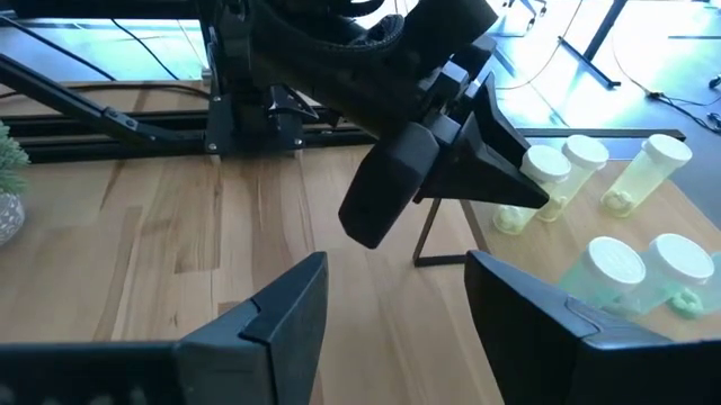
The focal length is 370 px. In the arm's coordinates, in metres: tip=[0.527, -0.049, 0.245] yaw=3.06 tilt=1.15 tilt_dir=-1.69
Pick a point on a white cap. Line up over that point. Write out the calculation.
White cap: pixel (584, 151)
Going straight down, the gripper lands: below the picture
Error right in the picture ≈ 0.135 m
Error up in the picture ≈ 0.129 m
Picture right, in the arm's axes = (cos(yaw), sin(yaw)) = (cos(3.06), sin(3.06)) = (-0.997, 0.082)
Picture up, in the arm's axes = (-sin(yaw), cos(yaw)) = (-0.082, -0.997)
Move = error right * picture right + error up * picture up = 0.135 * (-0.997, 0.082) + 0.129 * (-0.082, -0.997) = (-0.145, -0.118) m
New position = tip + move = (0.527, -0.049) + (-0.145, -0.118) = (0.382, -0.167) m
Length of the move = sqrt((-0.145)^2 + (-0.118)^2) = 0.187 m
Lined up before the move (within 0.02 m)? 0.187 >= 0.02, so no
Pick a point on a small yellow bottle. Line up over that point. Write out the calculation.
Small yellow bottle: pixel (665, 155)
Going straight down, the gripper lands: below the picture
Error right in the picture ≈ 0.191 m
Error up in the picture ≈ 0.130 m
Picture right, in the arm's axes = (cos(yaw), sin(yaw)) = (cos(3.06), sin(3.06)) = (-0.997, 0.082)
Picture up, in the arm's axes = (-sin(yaw), cos(yaw)) = (-0.082, -0.997)
Move = error right * picture right + error up * picture up = 0.191 * (-0.997, 0.082) + 0.130 * (-0.082, -0.997) = (-0.201, -0.114) m
New position = tip + move = (0.527, -0.049) + (-0.201, -0.114) = (0.326, -0.163) m
Length of the move = sqrt((-0.201)^2 + (-0.114)^2) = 0.231 m
Lined up before the move (within 0.02 m)? 0.231 >= 0.02, so no
